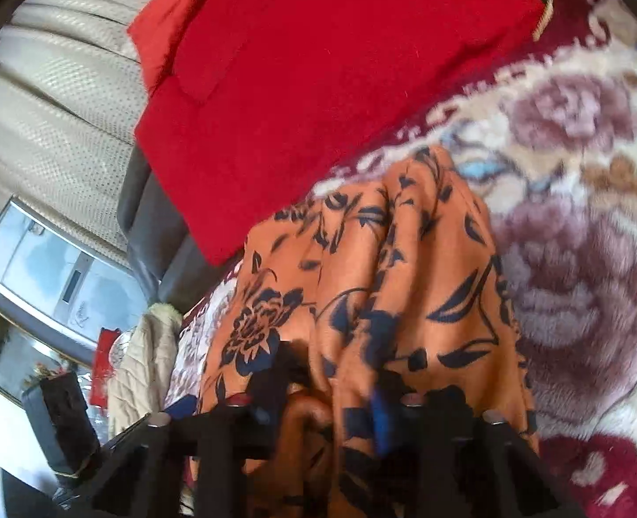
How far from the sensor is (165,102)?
50.8 cm

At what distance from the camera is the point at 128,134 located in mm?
720

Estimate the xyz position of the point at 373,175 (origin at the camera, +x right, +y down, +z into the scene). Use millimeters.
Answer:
(64, -98, 303)

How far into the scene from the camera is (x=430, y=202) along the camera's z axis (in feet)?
0.48

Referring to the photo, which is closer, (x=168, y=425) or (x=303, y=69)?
(x=168, y=425)

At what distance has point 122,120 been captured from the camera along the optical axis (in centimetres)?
67.5

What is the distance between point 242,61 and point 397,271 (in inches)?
19.01

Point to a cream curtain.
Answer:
[53, 107]

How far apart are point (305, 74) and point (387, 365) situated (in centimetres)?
41.9

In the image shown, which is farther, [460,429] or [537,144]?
[537,144]

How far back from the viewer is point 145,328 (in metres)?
0.73

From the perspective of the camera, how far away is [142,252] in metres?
0.84

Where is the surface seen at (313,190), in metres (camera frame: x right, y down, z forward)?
(-0.008, -0.105, 0.409)

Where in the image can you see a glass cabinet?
(44, 266)

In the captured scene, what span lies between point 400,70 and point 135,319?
1.46 m

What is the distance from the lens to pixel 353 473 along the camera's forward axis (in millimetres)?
74

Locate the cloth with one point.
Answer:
[384,275]

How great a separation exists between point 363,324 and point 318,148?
0.35 meters

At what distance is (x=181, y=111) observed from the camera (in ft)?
1.61

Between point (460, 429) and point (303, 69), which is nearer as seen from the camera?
point (460, 429)
